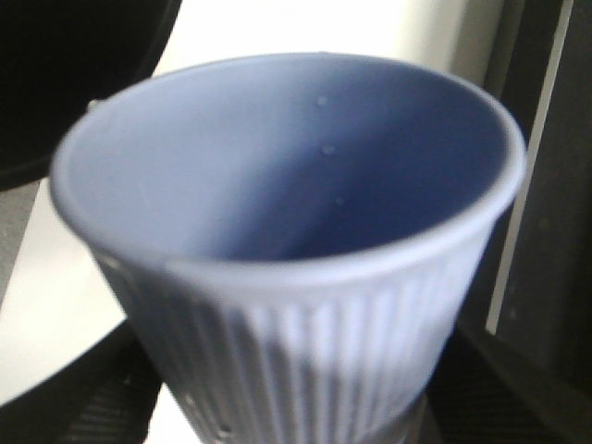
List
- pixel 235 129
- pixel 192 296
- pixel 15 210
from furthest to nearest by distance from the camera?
pixel 15 210
pixel 235 129
pixel 192 296

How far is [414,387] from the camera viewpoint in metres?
0.089

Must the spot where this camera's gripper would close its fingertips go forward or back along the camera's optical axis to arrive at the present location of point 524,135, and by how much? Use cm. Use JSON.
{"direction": "forward", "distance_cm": 16.6}

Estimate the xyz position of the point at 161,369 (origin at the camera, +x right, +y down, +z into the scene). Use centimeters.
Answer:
(-2.6, 2.9, 8.5)

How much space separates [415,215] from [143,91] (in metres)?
0.072

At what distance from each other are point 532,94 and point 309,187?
219 mm

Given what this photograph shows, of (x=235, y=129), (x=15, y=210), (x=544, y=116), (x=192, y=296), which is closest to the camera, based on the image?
(x=192, y=296)

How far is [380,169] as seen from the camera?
12.1 cm

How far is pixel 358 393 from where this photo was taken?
79 millimetres

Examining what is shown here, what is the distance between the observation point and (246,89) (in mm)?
118

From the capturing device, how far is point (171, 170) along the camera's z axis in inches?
4.37

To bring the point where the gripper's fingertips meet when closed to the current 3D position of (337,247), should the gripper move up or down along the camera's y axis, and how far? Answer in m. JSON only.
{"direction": "up", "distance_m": 0.021}

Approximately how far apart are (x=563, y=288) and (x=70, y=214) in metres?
0.297

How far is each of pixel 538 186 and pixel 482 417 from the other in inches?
9.16

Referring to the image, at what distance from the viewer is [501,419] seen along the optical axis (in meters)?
0.077

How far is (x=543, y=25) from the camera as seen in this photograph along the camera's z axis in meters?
0.289

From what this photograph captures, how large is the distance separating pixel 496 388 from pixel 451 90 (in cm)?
6.2

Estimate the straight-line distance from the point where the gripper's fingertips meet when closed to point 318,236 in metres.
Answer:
0.032

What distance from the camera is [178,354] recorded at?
0.074 m

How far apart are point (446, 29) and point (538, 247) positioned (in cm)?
19.6

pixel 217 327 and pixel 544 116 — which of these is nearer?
pixel 217 327

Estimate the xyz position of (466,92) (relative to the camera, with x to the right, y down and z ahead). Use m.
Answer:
(0.036, -0.026, 0.098)

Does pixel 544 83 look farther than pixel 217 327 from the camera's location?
Yes

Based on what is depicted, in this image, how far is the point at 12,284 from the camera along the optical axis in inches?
14.31

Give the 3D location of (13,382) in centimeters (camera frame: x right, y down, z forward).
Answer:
(-22.4, 13.3, 35.6)

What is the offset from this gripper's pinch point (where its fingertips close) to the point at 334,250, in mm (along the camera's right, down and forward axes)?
(10, -20, 18)

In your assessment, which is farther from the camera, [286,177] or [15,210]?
[15,210]
